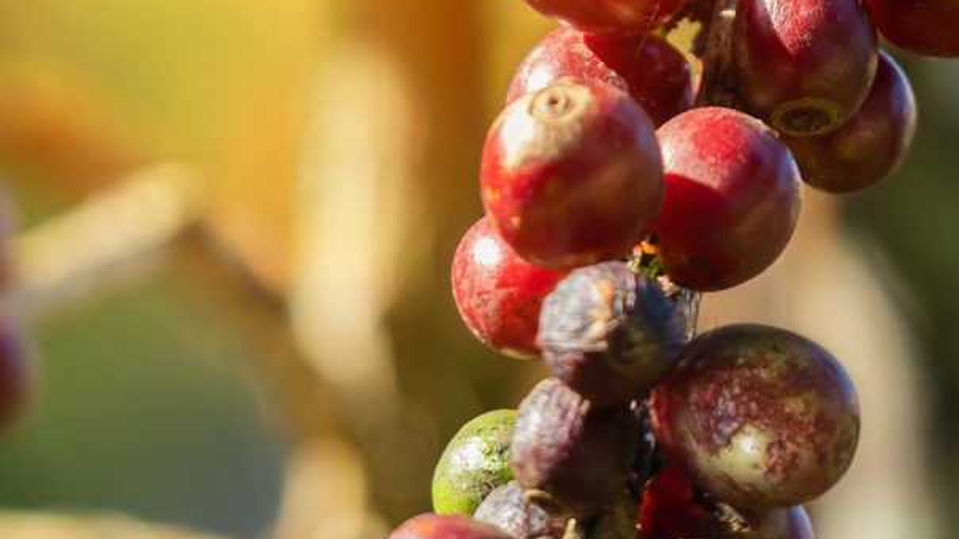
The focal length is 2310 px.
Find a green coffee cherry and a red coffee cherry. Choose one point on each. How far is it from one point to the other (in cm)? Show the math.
Green coffee cherry: at (474, 463), depth ≈ 18.5 cm
Red coffee cherry: at (758, 417), depth ≈ 16.9 cm
Gap in the image plane ≈ 2.2 cm
Depth gap = 18.5 - 16.9 = 1.6 cm
Straight-line distance = sqrt(gap in the image plane^2 + depth gap^2) = sqrt(2.2^2 + 1.6^2) = 2.7 cm
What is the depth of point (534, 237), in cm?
16.6
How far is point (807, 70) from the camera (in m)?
0.180
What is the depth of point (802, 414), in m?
0.170
